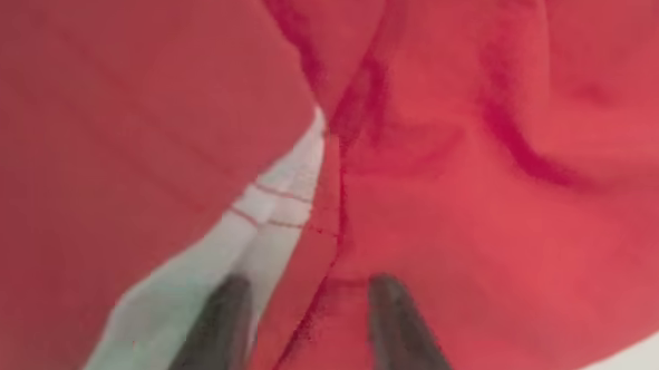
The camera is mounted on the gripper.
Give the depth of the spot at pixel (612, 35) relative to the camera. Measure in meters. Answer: approx. 0.119 meters
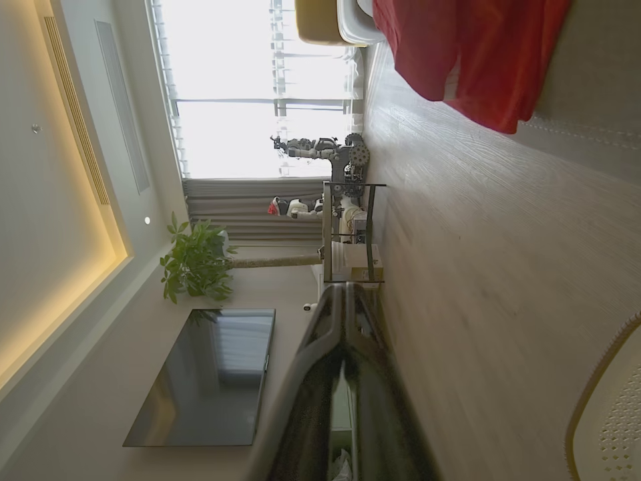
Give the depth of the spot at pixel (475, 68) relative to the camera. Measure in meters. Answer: approx. 0.228 meters
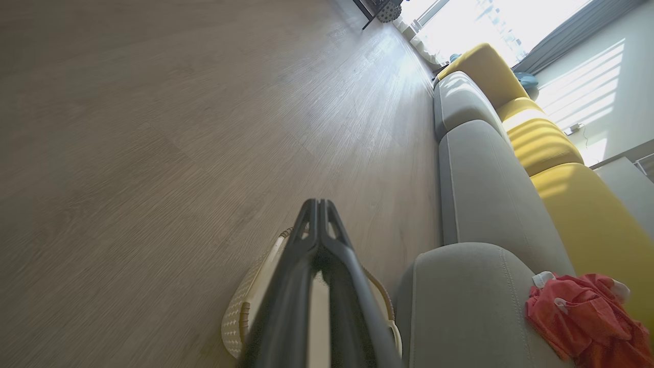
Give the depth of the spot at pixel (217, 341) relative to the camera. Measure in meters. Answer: approx. 0.421 meters
